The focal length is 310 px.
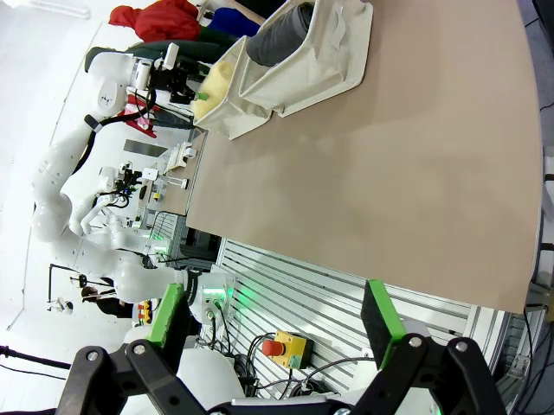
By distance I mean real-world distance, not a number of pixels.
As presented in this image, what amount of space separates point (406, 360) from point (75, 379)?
106mm

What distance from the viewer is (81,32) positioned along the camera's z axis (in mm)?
3839

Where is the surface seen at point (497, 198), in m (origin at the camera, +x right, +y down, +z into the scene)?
(0.236, -0.016, 0.280)

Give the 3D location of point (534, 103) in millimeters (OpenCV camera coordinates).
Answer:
(285, -122, 249)

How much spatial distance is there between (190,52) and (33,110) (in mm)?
3579

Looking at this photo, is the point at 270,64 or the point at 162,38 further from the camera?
the point at 162,38

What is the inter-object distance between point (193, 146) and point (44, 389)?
3.342m

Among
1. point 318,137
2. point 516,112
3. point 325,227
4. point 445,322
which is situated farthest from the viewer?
point 318,137

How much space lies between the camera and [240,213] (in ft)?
2.648

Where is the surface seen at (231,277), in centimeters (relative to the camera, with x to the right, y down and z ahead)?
(-16.0, 22.4, 107.4)

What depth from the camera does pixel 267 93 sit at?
62.7cm

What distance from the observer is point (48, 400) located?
8.090ft

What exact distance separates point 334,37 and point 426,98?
20.9 cm

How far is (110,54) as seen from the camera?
67.4cm

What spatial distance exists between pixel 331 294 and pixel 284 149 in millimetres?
336

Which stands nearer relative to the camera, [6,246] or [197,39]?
[197,39]

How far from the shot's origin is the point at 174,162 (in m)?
2.349

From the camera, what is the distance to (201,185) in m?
1.182

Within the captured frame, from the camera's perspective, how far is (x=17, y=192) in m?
3.452

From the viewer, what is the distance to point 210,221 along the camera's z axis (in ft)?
3.237

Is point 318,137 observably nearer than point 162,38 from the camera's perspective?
Yes

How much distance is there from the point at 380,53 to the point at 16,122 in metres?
5.134

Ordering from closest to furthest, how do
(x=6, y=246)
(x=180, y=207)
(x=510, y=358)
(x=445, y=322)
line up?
1. (x=445, y=322)
2. (x=510, y=358)
3. (x=180, y=207)
4. (x=6, y=246)
